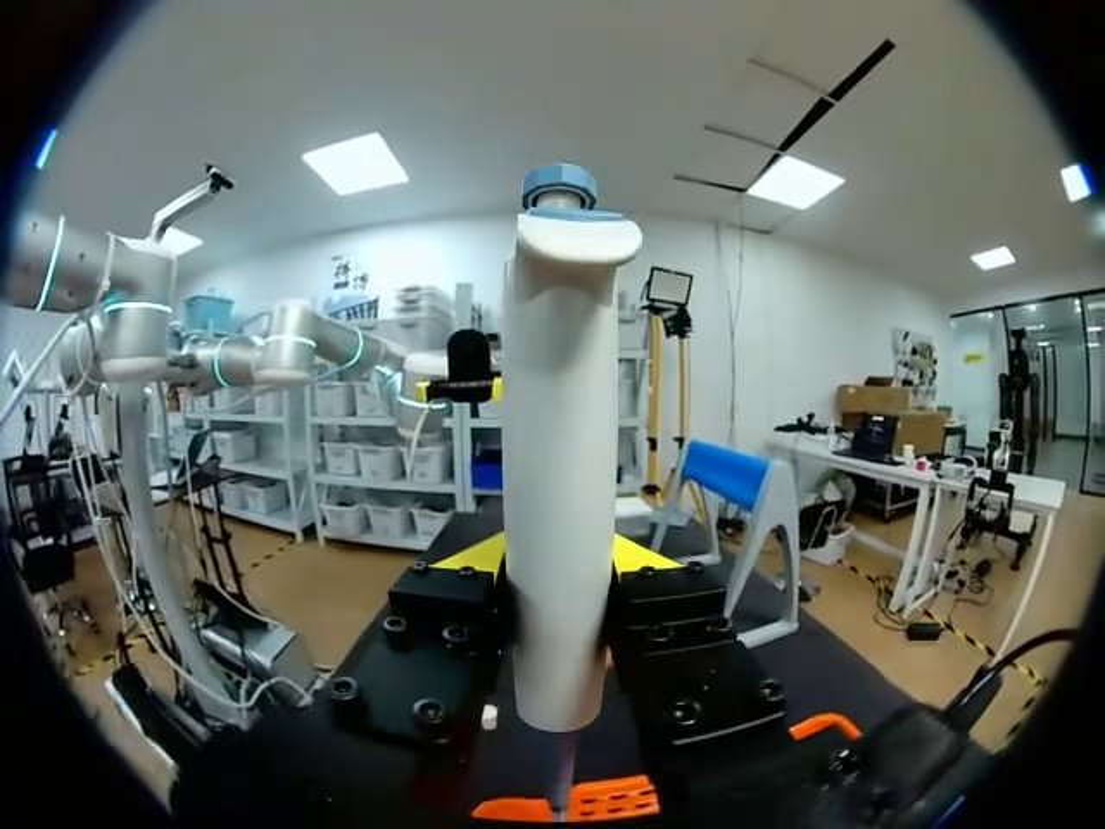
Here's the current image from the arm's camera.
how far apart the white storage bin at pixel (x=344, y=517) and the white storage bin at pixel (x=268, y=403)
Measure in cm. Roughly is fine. 106 centimeters.
